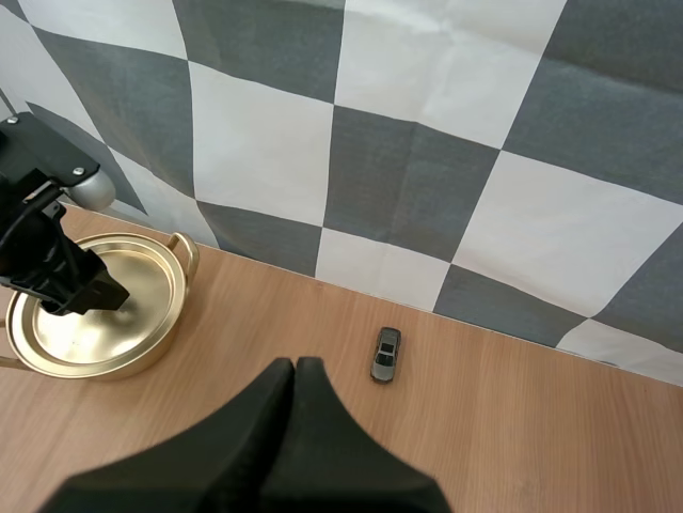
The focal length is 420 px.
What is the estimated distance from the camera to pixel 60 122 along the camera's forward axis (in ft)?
1.83

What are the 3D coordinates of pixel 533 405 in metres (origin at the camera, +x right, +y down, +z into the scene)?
(0.214, 0.164, 0.465)

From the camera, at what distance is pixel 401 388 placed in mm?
465

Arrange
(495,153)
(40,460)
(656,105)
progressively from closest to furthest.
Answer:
(656,105) → (495,153) → (40,460)

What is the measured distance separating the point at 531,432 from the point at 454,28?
40.6 cm

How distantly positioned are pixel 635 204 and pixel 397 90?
221 millimetres

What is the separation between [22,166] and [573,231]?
0.44 m

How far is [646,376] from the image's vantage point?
49.3 cm

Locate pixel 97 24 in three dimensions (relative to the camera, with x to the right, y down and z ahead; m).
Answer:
(-0.236, -0.227, 0.392)

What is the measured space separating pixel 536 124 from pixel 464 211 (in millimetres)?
108

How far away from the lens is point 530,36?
0.947 feet

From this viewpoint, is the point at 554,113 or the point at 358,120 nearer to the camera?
the point at 554,113

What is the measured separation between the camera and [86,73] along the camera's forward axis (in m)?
0.44

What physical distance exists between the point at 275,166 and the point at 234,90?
0.09m

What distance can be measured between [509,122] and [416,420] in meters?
0.31

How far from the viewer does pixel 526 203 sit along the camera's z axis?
380mm

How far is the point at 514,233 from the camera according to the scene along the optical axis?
0.41 meters

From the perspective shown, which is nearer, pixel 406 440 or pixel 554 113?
pixel 554 113

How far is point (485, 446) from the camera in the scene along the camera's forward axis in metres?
0.44

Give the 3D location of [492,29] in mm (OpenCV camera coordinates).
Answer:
(107, -167, 296)

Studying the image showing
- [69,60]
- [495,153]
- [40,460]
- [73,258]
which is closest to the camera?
[73,258]

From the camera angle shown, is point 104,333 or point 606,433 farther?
point 606,433

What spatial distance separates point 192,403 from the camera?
1.439 feet
